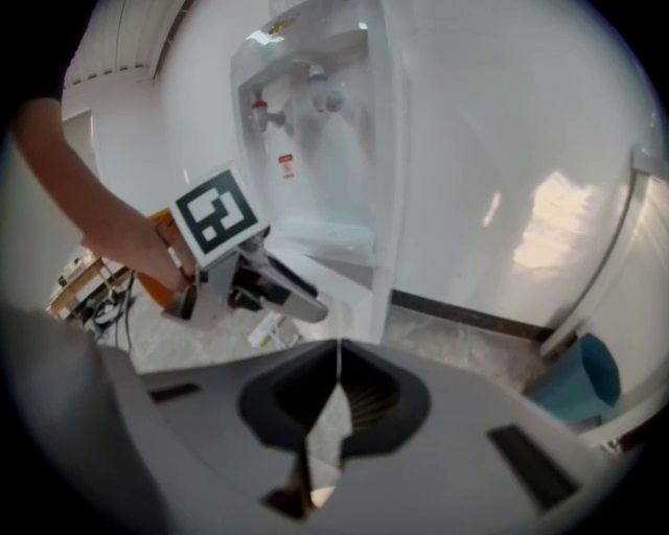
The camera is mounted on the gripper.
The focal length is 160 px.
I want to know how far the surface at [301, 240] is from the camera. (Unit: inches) 10.9in
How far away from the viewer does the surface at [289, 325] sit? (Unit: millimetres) 626mm
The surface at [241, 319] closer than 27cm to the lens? nope
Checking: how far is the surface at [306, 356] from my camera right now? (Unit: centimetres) 7.8cm
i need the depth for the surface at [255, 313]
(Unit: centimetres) 68.4cm
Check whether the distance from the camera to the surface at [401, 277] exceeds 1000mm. nope
